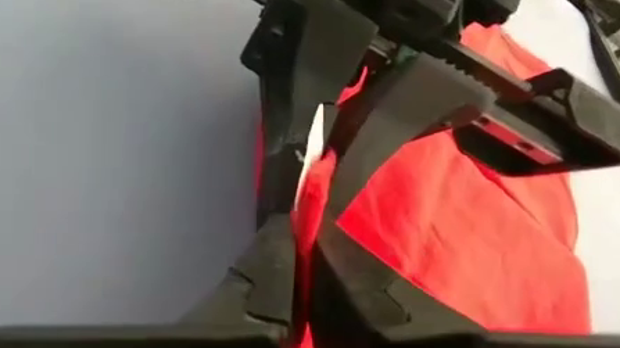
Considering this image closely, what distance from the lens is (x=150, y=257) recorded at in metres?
0.142

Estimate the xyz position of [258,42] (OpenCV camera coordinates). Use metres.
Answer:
(-0.018, -0.045, 0.151)

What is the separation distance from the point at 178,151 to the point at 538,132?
0.130 meters

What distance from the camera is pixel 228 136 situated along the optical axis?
0.602 ft

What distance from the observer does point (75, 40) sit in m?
0.156

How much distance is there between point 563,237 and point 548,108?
0.663 feet

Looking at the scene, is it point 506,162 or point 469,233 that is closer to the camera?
point 506,162

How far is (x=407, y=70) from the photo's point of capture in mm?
134

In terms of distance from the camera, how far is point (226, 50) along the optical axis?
8.02 inches

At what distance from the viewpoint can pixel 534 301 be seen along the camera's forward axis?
268 mm

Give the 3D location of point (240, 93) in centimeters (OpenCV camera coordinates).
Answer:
(-3.1, -3.6, 19.8)

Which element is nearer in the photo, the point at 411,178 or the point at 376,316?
the point at 376,316

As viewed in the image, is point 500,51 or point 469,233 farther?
point 500,51

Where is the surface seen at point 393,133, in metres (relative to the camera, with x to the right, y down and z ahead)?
(0.024, -0.012, 0.136)

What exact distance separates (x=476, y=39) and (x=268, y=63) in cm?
28.3

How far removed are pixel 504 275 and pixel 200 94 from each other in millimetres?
191

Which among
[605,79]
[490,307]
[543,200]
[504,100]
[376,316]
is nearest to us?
[376,316]

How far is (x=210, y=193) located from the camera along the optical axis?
167 mm

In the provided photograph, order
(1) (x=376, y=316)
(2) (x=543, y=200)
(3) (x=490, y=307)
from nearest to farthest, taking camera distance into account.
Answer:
(1) (x=376, y=316) < (3) (x=490, y=307) < (2) (x=543, y=200)

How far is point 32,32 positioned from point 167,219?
8.2 centimetres

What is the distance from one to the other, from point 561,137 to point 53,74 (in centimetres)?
17.8

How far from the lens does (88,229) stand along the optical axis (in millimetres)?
133

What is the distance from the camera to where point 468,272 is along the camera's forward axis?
24.1cm
